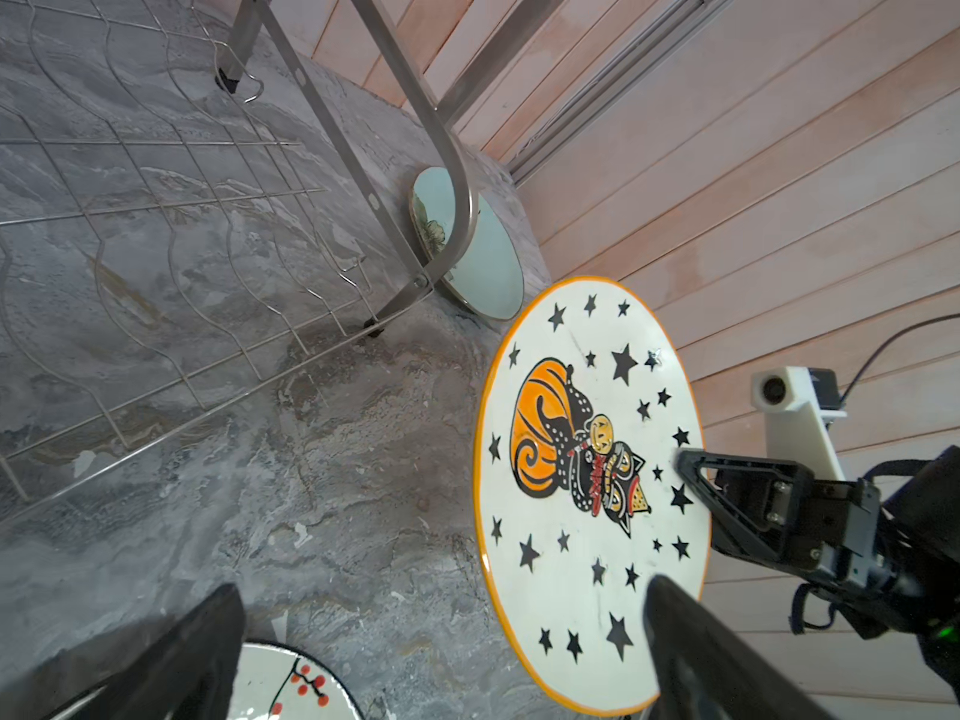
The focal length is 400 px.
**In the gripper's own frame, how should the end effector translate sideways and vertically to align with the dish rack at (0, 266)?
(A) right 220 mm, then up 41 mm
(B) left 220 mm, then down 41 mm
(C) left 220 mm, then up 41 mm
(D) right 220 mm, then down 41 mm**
C

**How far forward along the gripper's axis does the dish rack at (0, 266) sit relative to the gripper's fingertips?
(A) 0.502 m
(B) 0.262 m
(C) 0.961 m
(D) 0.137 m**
D

